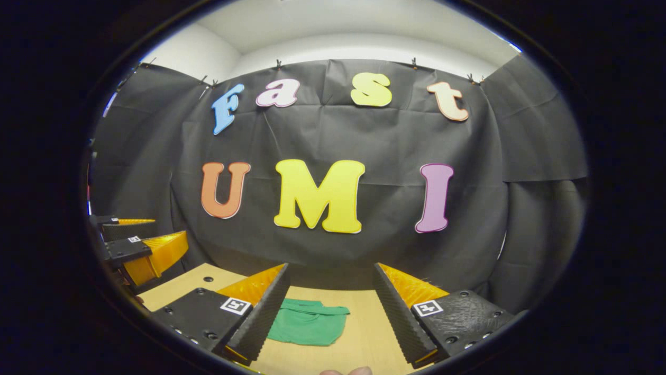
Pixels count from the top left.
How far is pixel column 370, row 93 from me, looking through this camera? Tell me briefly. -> It's about 28.7 inches away.
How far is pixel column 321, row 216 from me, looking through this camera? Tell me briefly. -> It's about 25.2 inches away.
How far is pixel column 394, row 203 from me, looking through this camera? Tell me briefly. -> It's about 24.3 inches away.
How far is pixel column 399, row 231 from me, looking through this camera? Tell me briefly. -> It's about 23.7 inches away.
